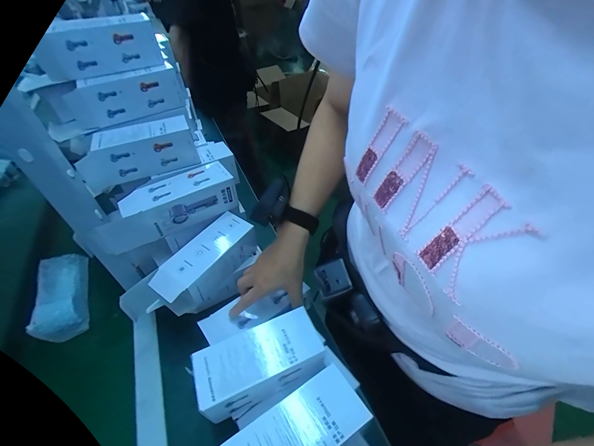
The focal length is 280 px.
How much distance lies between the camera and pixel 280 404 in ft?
1.065

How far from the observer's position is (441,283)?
157 mm

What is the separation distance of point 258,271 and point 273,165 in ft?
5.230

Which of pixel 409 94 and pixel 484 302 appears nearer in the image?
pixel 484 302

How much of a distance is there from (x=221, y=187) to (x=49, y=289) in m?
0.383

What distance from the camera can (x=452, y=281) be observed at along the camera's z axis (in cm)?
15.0

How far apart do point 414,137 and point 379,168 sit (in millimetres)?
30

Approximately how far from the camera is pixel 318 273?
0.399 meters

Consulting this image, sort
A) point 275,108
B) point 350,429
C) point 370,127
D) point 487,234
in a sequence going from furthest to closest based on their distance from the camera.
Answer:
point 275,108, point 350,429, point 370,127, point 487,234

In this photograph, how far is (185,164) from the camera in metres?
0.527

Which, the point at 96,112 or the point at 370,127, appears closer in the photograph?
the point at 370,127

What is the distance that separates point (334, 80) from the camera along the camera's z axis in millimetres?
370

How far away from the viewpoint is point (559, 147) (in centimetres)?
11.7

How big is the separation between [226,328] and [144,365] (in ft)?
0.555

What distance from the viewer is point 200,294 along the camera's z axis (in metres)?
0.482

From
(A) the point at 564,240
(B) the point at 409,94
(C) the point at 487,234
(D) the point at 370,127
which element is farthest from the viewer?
(D) the point at 370,127

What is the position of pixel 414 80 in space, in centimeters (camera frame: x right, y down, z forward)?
(6.9, -8.3, 16.2)

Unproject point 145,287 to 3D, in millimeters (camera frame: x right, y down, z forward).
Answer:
(-247, 105, 453)

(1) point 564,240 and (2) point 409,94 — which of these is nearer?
(1) point 564,240

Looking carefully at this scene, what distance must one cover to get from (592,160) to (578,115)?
0.019 meters

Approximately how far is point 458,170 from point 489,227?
0.036 meters

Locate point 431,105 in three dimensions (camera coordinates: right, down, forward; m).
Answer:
(0.077, -0.067, 0.159)

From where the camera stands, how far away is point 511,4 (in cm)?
12.5
